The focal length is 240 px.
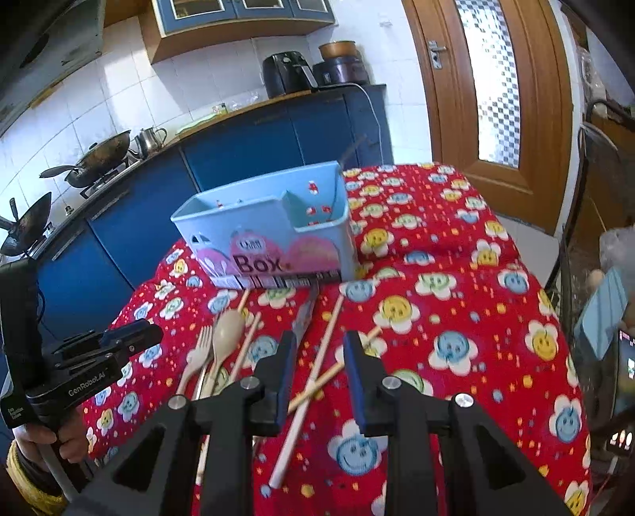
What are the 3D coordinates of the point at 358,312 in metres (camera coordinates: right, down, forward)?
(0.036, 0.032, 0.213)

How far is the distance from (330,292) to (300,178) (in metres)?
0.12

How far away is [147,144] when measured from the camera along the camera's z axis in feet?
2.56

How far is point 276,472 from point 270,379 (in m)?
0.10

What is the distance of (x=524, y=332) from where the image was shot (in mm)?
145

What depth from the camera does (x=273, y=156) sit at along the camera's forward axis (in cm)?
87.3

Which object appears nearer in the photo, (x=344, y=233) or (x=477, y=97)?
(x=344, y=233)

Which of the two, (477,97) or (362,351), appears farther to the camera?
(477,97)

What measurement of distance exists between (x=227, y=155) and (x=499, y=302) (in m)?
0.86

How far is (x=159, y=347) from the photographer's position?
0.24 metres

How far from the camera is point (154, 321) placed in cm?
27.7

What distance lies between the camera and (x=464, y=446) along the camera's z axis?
0.05m

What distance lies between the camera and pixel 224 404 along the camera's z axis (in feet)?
0.22

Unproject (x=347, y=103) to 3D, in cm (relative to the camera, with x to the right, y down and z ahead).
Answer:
(15.0, -88.8, 101.6)

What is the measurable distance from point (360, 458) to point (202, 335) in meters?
0.20

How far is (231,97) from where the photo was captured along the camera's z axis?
3.417 ft

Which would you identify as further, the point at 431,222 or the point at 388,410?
the point at 431,222
